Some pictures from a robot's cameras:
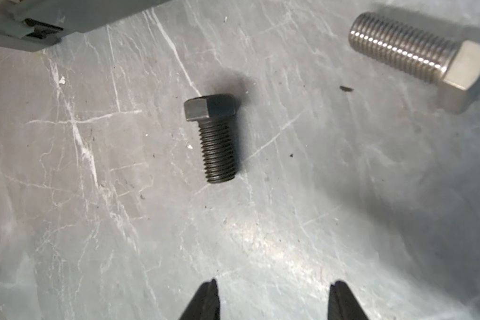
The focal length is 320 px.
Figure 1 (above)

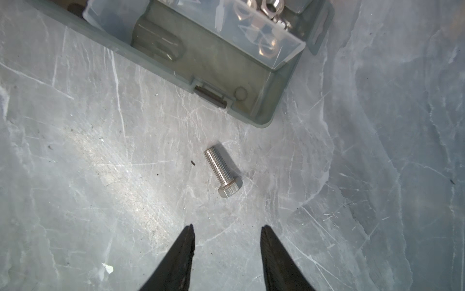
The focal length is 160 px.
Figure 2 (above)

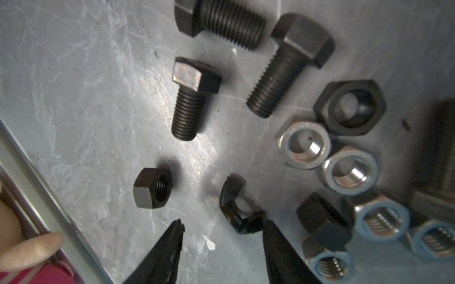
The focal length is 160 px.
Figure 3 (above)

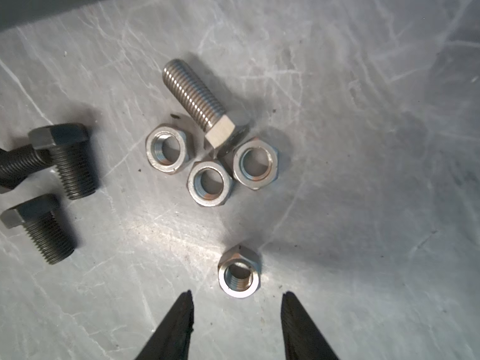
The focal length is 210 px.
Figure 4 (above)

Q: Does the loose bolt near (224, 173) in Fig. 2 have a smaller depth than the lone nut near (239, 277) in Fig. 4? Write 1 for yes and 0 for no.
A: 0
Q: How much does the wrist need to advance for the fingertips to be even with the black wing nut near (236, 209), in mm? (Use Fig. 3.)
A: 12
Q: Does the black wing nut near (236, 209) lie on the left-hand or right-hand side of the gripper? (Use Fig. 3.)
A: right
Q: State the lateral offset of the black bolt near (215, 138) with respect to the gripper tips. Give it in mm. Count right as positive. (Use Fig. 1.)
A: -26
